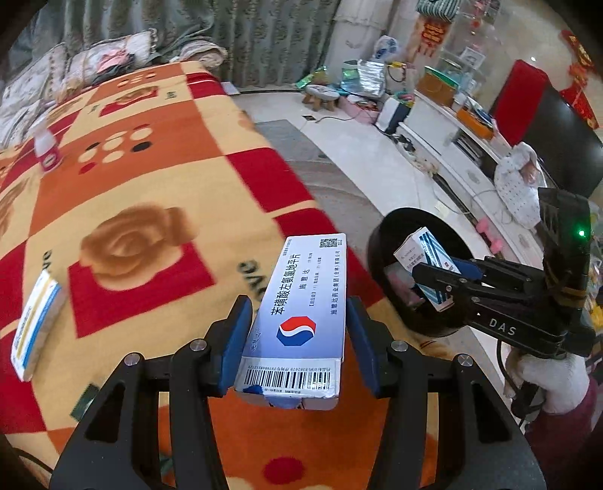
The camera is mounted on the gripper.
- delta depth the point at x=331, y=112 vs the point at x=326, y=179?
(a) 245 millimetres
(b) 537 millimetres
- (b) 537 millimetres
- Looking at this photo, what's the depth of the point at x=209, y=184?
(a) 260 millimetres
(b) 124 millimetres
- (a) 260 millimetres
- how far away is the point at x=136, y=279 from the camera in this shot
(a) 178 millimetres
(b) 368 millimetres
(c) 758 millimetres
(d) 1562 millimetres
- (a) 178 millimetres
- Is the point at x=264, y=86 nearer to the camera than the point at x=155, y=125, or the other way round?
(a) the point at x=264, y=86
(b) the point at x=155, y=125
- (b) the point at x=155, y=125
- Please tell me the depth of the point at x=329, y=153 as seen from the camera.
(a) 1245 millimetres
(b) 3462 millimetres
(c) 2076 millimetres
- (a) 1245 millimetres
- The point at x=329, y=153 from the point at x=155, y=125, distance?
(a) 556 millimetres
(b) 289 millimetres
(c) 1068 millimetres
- (c) 1068 millimetres
